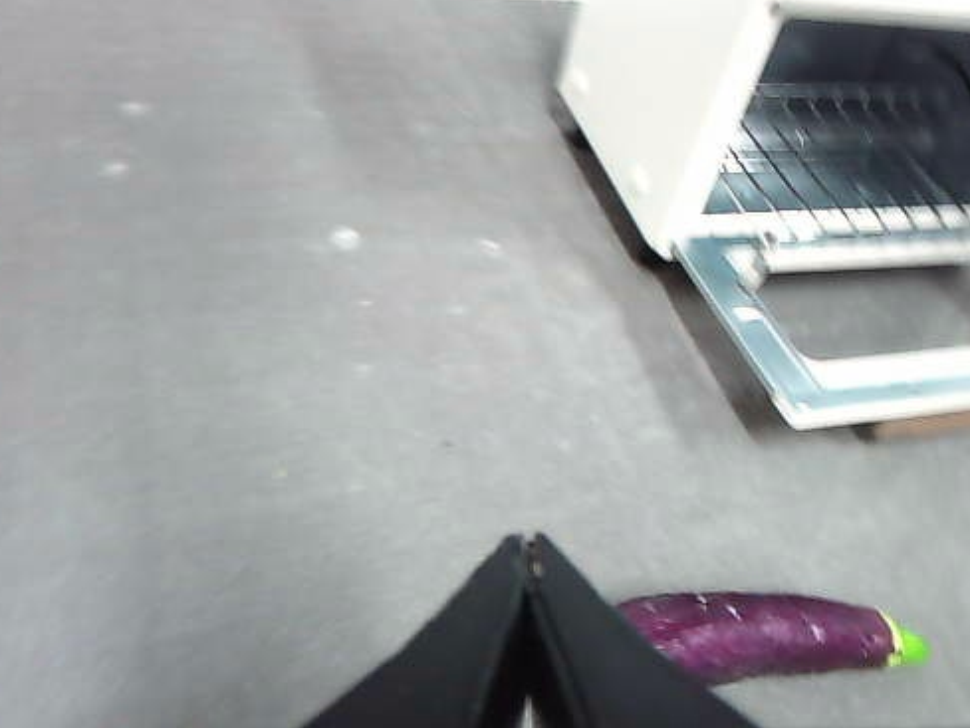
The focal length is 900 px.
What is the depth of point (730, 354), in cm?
55.7
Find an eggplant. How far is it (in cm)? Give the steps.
Location: (728, 637)
Edge pixels: (772, 594), (772, 673)
Size in pixels = 673 − 594 = 79 px
Physical size ≈ 3.3 cm
Distance = focal length × physical size ÷ size in pixels = 900 × 3.3 ÷ 79 = 37.6 cm
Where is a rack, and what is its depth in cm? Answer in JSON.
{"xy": [824, 161], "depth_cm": 67.7}
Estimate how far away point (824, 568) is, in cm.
45.7
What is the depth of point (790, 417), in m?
0.47
